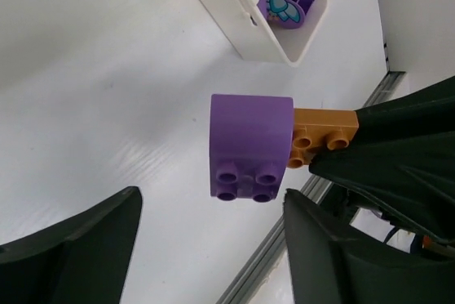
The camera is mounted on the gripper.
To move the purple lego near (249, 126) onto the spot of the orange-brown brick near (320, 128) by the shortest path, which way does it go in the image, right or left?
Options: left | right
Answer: right
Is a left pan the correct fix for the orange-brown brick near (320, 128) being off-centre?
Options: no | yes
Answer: no
